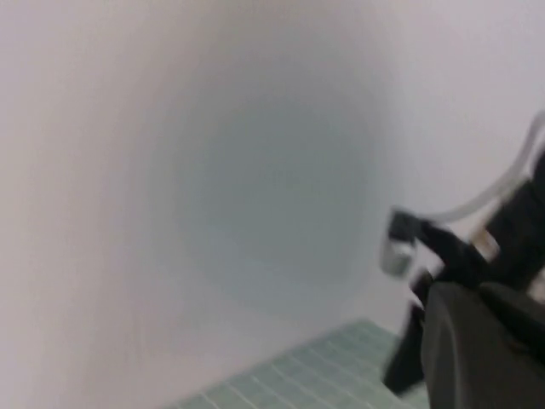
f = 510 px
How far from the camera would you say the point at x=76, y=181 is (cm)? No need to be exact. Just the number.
55

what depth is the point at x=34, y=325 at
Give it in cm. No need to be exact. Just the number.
57

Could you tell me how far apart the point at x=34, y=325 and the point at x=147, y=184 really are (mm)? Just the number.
198

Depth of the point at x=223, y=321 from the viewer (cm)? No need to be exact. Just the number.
72

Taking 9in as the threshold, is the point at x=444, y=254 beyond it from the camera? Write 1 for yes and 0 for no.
1

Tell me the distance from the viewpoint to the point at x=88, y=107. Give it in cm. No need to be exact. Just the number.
53

